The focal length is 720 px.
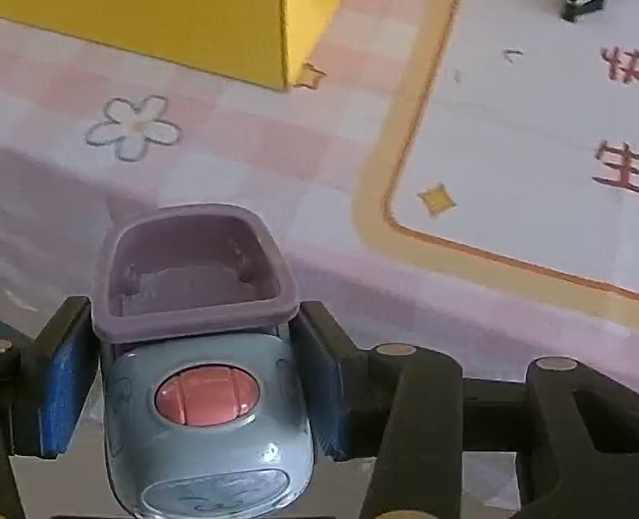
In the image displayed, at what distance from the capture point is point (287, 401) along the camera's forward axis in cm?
11.6

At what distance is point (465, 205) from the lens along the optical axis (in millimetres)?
277

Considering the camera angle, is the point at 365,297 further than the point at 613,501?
Yes

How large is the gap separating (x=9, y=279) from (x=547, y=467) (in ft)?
1.261

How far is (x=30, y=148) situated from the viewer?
11.46 inches

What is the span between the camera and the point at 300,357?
0.392 feet

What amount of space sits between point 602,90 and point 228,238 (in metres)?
0.240

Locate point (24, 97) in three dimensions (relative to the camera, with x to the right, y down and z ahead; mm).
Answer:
(-133, -72, 307)

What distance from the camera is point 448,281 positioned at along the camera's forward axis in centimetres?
25.9

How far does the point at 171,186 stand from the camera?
0.281 meters

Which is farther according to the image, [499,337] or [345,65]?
[345,65]

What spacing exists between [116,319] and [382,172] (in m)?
0.185

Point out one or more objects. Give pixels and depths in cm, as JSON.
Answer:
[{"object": "grey-blue toy car", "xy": [205, 411], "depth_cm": 11.1}]

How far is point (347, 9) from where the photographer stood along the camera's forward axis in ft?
1.109

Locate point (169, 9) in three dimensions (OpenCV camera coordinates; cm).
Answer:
(-6.1, -10.3, 28.6)

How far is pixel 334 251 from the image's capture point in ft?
0.874

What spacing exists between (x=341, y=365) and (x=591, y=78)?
0.259 m

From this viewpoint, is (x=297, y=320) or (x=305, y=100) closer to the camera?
(x=297, y=320)
